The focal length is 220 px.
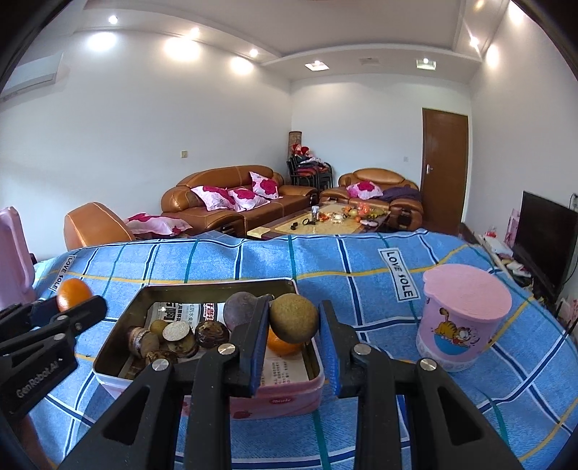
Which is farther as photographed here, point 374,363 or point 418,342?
point 418,342

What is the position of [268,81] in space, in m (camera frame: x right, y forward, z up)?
(-0.413, 3.193, 3.044)

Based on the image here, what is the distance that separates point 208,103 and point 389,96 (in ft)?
9.997

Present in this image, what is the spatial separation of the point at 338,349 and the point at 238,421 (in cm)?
13.2

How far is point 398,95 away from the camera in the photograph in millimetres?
2918

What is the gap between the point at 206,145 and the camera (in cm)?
256.1

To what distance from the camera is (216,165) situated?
2796mm

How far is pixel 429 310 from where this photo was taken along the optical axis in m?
0.180

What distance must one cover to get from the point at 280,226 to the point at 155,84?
226.4cm

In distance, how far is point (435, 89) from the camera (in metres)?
2.513

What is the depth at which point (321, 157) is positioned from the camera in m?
3.996

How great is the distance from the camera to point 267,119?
3443 millimetres

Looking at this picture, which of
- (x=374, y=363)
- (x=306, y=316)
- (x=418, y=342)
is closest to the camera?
(x=374, y=363)

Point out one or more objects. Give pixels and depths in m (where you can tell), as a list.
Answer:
- pink tin (254, 401)
- round brownish-green fruit (293, 318): 0.108 m

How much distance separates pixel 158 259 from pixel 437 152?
416.5 cm

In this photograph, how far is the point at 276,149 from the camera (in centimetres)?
382.7

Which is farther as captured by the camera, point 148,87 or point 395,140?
point 395,140

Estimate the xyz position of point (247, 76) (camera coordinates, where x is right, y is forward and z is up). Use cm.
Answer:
(-70.7, 277.7, 281.5)
